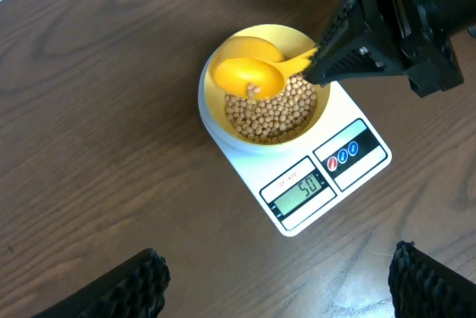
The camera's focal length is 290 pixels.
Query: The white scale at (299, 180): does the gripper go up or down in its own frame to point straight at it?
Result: down
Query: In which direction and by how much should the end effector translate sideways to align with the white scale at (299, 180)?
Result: right 0.023 metres
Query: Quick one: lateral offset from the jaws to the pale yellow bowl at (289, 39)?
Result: right 0.011 metres
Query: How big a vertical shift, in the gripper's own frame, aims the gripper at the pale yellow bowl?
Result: up 0.054 metres
